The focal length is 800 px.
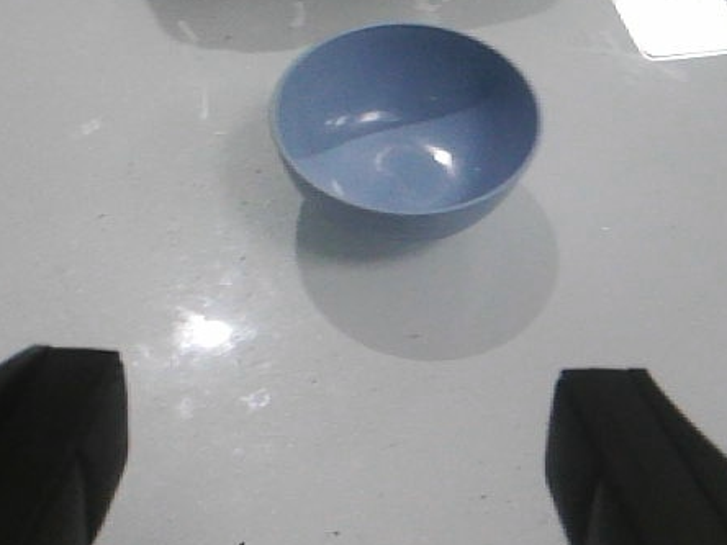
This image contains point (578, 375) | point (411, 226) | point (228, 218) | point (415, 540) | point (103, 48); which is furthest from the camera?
point (103, 48)

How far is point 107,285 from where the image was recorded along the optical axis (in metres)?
0.400

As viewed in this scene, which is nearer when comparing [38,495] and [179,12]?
[38,495]

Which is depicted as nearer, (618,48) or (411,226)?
(411,226)

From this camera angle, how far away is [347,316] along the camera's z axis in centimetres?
39.4

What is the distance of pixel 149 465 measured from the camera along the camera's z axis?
1.148ft

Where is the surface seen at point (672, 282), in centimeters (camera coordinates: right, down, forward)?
(15.5, 0.5, 40.9)

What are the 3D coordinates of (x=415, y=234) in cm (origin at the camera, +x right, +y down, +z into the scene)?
(2.4, -1.8, 37.6)

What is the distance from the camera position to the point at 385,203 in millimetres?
426

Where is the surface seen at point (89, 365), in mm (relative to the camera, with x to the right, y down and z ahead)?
(-35, 12, 105)

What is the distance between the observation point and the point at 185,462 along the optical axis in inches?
13.81

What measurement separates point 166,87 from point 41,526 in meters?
0.434

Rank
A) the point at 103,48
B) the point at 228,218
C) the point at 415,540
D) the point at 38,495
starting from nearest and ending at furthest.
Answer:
the point at 38,495
the point at 415,540
the point at 228,218
the point at 103,48

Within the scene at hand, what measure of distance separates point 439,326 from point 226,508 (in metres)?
0.129

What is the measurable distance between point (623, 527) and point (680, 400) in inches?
12.29

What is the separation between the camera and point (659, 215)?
43.4cm

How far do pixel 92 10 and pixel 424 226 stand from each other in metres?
0.299

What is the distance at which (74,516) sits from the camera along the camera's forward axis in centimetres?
9.0

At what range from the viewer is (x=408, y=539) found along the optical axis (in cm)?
33.5

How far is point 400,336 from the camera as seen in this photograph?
0.389 m

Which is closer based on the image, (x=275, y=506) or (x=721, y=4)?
(x=275, y=506)

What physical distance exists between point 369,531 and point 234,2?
14.03 inches

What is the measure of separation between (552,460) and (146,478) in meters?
0.271
